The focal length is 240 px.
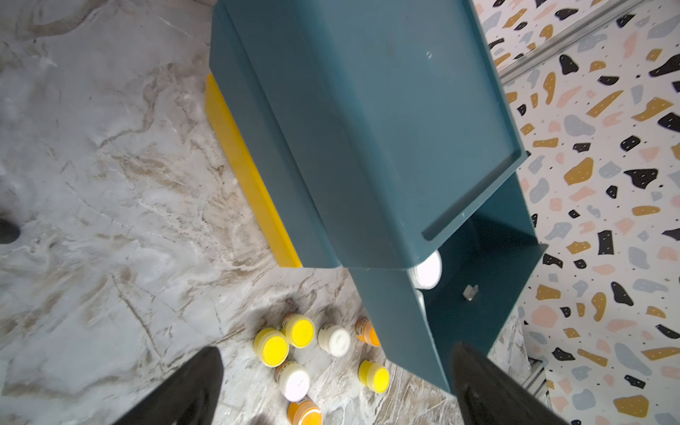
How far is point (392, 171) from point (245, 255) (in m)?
0.23

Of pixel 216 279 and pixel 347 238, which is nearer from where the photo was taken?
pixel 347 238

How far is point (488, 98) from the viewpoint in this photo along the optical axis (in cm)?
19.9

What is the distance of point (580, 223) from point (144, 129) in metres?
0.84

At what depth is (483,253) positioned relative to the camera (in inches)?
10.43

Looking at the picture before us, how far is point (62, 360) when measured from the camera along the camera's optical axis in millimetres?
207

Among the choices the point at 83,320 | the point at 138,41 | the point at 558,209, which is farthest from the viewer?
the point at 558,209

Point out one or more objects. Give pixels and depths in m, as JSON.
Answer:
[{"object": "teal drawer", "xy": [479, 294], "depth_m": 0.210}]

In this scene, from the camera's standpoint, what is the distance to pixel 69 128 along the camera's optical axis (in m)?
0.23

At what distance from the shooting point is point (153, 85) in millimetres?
270

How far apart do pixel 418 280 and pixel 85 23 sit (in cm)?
40.4

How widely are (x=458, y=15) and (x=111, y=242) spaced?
0.36 meters

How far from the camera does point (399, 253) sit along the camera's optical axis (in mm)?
127

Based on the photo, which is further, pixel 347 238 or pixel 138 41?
pixel 138 41

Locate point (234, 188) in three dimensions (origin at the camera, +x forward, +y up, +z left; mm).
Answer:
(299, 40, 128)

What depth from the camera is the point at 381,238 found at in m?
0.13

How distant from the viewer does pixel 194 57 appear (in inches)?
11.67

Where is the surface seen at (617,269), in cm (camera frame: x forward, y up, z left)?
(51.8, -9.5, -61.6)
